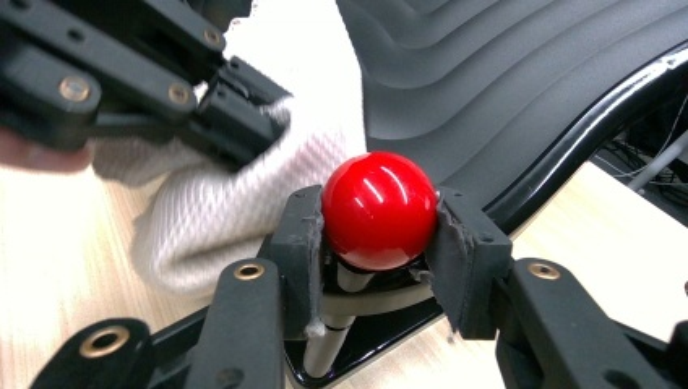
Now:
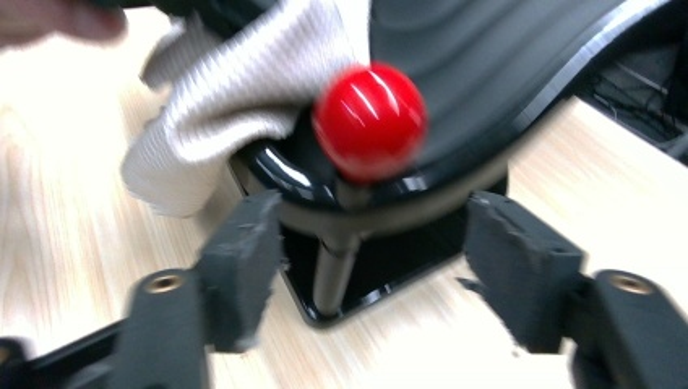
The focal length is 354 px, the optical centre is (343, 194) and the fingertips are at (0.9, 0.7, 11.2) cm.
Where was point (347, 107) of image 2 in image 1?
[353, 198]
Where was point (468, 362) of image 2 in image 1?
out of view
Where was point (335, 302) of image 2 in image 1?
[326, 368]
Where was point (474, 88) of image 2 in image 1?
[477, 156]
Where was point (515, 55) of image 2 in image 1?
[515, 130]
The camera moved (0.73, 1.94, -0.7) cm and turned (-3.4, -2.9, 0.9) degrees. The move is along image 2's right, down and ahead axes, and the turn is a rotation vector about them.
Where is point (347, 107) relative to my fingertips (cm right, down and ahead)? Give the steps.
In image 1: (353, 198)
Lens distortion: small
Corrected for the turn = (353, 198) rotated by (3.4, 2.9, -0.9) degrees = (371, 177)
Shift in y = 177 - 107 = 70 px
Pixels from centre = 177 - 194 = -17 px
Depth = (focal length * move down - pixels from centre * move ahead) / shift = (354 * 1.94 - (-17) * (-0.7)) / 70 = (686.76 - 11.9) / 70 = 674.86 / 70 = 9.6 cm
Right of the camera = (x - centre x) * depth / focal length = (347 - 343) * 9.6 / 354 = 0.1 cm
Down from the camera = (y - centre y) * depth / focal length = (107 - 194) * 9.6 / 354 = -2.4 cm
From the fingertips = (right, down, depth) - fingertips = (0.1, -2.4, 9.6) - (0.9, 0.7, 11.2) = (-0.8, -3.1, -1.6) cm
If I closed now, would that point be between the fingertips? no
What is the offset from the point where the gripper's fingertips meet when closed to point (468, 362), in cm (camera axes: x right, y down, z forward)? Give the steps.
In image 1: out of view, so can't triangulate
Depth ~ 19.7 cm
Right of the camera ~ 7.0 cm
Down from the camera ~ 9.5 cm
From the fingertips = (right, down, depth) - fingertips = (7.0, 9.5, 19.7) - (0.9, 0.7, 11.2) = (6.1, 8.8, 8.5) cm
If I closed now, would that point be between the fingertips? no
